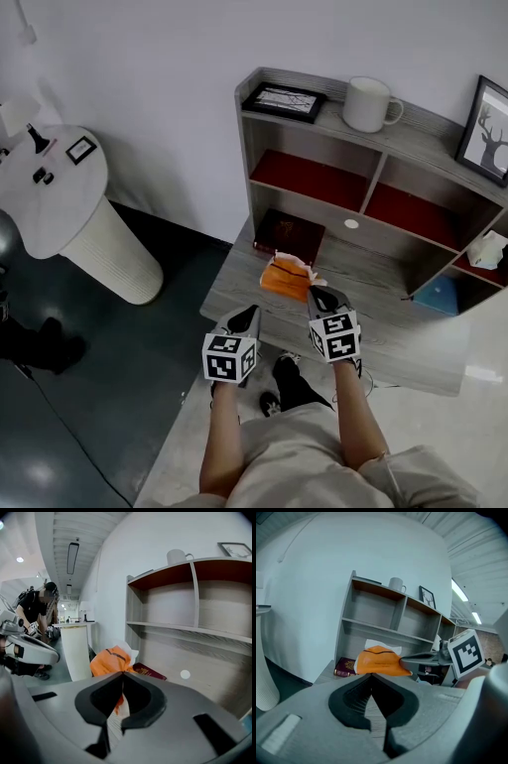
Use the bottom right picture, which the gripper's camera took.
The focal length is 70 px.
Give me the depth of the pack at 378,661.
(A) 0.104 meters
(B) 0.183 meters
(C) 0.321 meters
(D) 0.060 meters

(B) 0.183 meters

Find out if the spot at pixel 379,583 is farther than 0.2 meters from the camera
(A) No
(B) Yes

(B) Yes

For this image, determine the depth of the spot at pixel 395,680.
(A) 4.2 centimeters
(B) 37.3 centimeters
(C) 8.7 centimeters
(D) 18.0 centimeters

(C) 8.7 centimeters

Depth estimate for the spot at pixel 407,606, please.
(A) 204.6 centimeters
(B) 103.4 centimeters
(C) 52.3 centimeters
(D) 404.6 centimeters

(C) 52.3 centimeters

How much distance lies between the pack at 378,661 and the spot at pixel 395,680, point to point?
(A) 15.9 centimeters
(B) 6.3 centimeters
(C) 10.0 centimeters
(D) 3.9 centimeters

(C) 10.0 centimeters

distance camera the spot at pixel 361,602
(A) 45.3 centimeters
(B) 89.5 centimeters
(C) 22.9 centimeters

(A) 45.3 centimeters

